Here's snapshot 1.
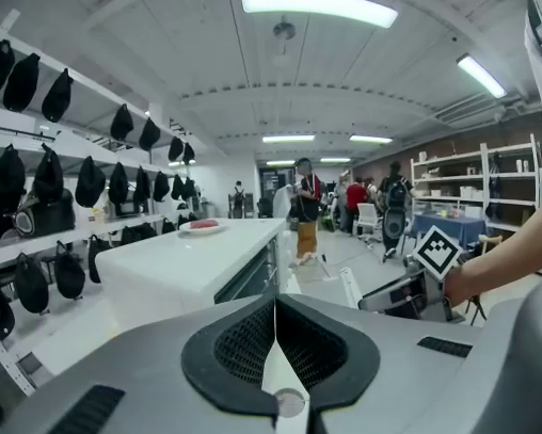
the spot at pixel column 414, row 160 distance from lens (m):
3.50
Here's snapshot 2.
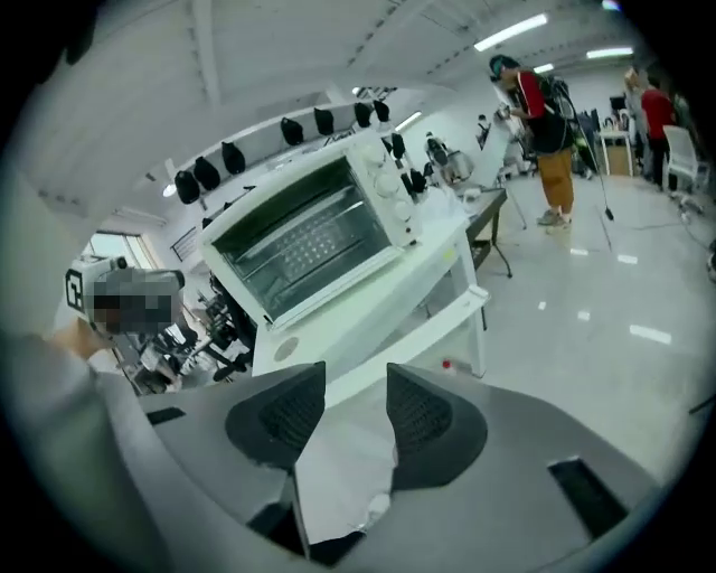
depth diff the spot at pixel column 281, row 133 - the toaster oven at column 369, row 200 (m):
0.82
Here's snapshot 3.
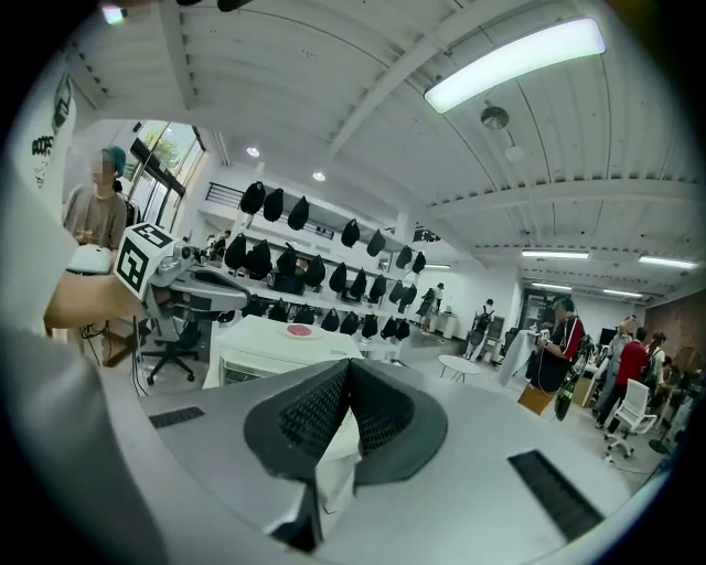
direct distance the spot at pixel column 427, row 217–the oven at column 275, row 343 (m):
3.06
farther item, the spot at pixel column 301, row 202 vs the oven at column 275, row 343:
spot at pixel column 301, row 202
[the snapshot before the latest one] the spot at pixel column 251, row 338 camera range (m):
1.22
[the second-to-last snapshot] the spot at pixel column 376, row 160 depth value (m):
0.28
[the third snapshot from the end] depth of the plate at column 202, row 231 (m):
0.32
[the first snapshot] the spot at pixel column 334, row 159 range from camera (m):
4.74
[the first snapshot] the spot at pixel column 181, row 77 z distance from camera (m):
1.69
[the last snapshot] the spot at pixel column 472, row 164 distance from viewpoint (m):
1.49
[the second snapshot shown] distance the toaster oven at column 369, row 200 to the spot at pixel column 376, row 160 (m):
0.08
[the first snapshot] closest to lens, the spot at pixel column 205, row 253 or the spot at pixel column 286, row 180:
spot at pixel column 205, row 253
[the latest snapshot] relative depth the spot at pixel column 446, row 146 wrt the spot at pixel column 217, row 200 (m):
-4.34
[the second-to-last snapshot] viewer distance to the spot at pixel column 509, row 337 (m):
0.71
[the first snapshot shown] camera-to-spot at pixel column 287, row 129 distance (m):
3.90
